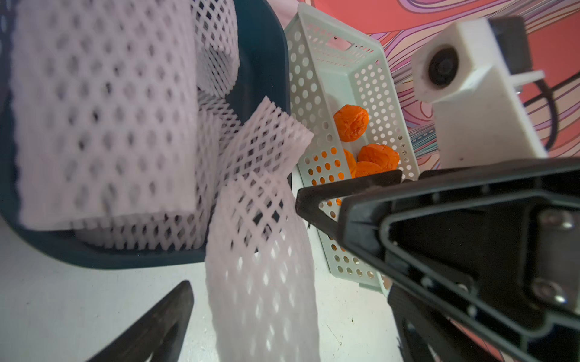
What two moves in the plane normal to the approach direction would put the TCP in line with the dark tray near <263, 62>?
Answer: left 3.3 centimetres / up 9.4 centimetres
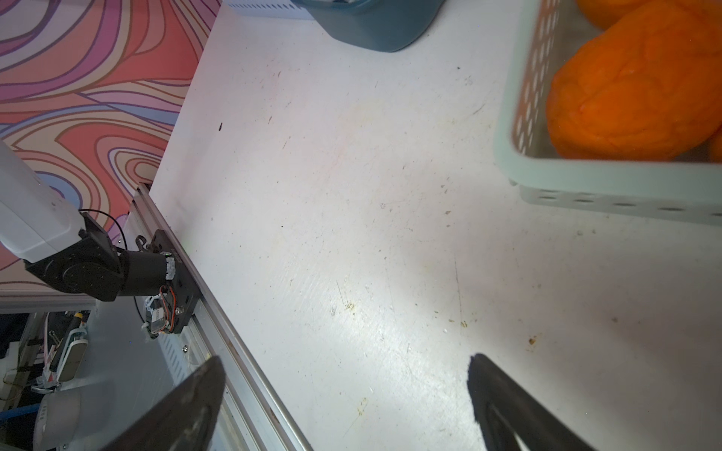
What two moves in the plane normal to the approach direction would put the TCP in line with the bare orange near <633, 90>?
Answer: right 11.6 centimetres / up 8.8 centimetres
